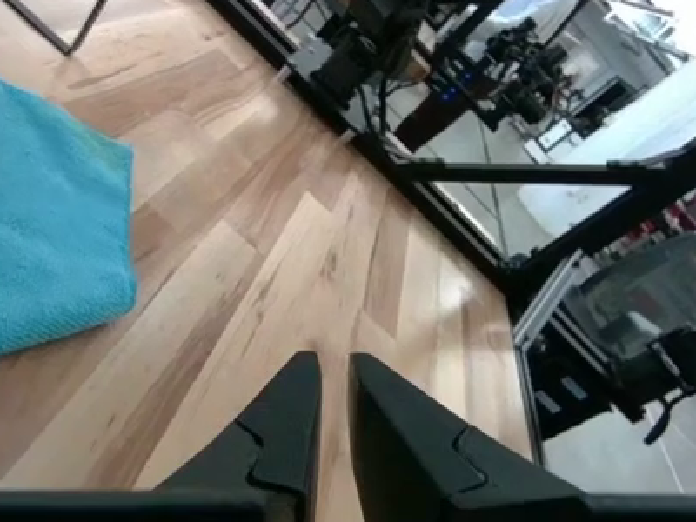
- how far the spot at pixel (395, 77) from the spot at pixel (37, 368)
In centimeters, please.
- 59.2 centimeters
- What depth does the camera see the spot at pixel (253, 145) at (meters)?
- 0.521 meters
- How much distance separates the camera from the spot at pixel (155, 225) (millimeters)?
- 342 millimeters
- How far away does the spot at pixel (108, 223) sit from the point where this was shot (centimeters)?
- 30.4 centimeters
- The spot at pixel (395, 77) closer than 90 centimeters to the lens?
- yep
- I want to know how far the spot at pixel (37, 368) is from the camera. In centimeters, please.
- 22.4 centimeters
